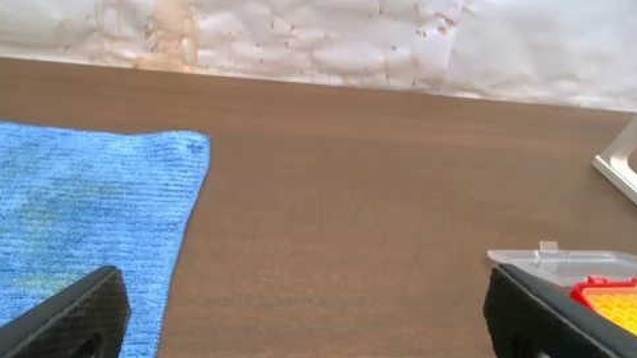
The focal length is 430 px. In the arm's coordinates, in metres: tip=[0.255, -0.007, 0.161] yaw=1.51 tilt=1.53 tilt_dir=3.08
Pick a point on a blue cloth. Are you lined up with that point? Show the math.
Blue cloth: at (21, 230)
Spot straight below the gripper: below the image
Error right in the image ~ -0.195 m
Error up in the image ~ 0.160 m
Image right, in the arm's axes = (cos(yaw), sin(yaw)) = (cos(1.51), sin(1.51)) = (0.061, 0.998)
Image up, in the arm's axes = (-sin(yaw), cos(yaw)) = (-0.998, 0.061)
Move = error right * image right + error up * image up = -0.195 * (0.061, 0.998) + 0.160 * (-0.998, 0.061) = (-0.172, -0.185) m
Goal = tip + move = (0.255, -0.007) + (-0.172, -0.185) = (0.083, -0.192) m
Length of the move = sqrt((-0.172)**2 + (-0.185)**2) = 0.253 m
Lined up (within 0.02 m)? 0.253 >= 0.02, so no
